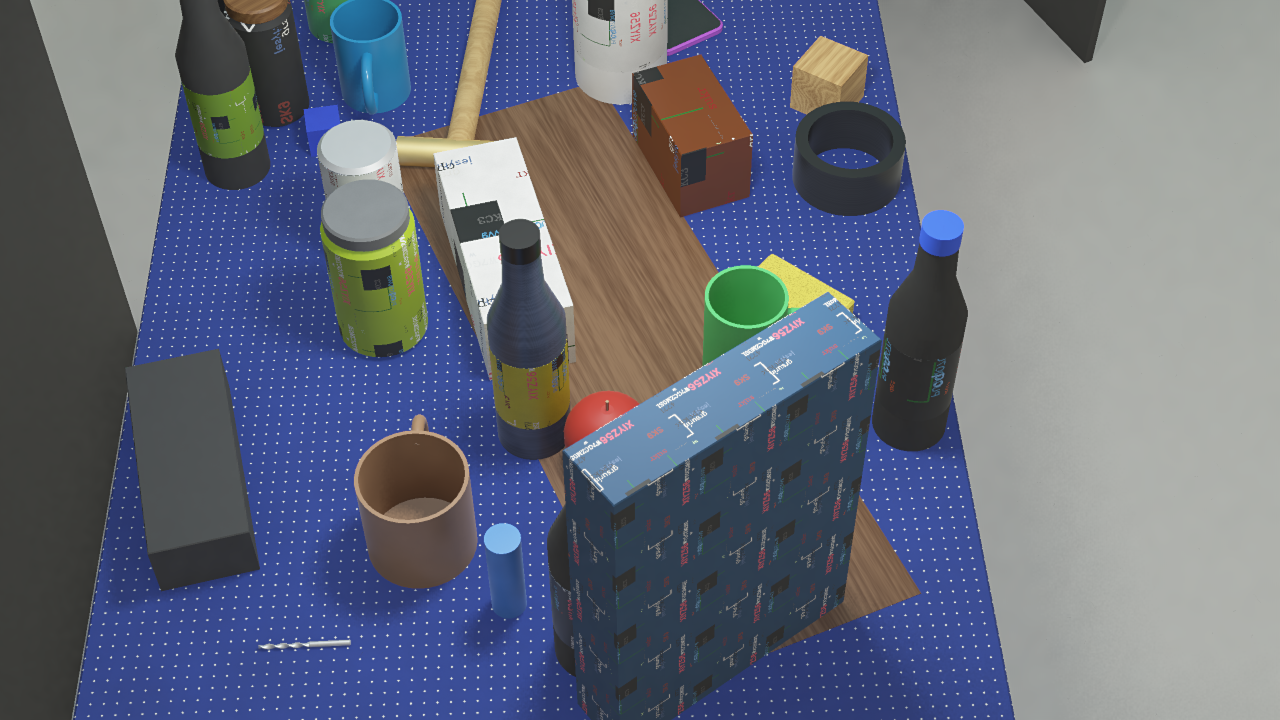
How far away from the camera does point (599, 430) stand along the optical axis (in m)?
1.13

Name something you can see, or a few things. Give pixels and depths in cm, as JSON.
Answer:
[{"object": "box", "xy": [691, 135], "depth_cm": 162.4}, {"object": "block", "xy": [827, 76], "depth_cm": 171.2}]

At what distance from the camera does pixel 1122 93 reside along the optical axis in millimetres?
2756

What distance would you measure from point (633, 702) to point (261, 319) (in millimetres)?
519

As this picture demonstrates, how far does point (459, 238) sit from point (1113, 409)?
112.9cm

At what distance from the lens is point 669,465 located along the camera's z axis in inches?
43.80

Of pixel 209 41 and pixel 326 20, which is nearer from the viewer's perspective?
pixel 209 41

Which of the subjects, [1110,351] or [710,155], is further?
[1110,351]

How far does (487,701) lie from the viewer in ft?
4.46

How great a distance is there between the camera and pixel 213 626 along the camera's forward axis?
1400 millimetres

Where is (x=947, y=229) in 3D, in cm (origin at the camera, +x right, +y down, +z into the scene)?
(22.1, -9.4, 134.0)

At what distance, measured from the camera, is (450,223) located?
1.60 metres

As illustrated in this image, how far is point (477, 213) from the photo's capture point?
5.156 ft

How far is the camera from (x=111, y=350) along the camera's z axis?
7.650ft

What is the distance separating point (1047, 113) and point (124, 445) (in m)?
1.64

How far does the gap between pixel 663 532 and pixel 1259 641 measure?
1245 mm

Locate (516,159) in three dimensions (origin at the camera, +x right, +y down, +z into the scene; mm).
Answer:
(-107, -173, 1613)

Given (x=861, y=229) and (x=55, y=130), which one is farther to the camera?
(x=55, y=130)
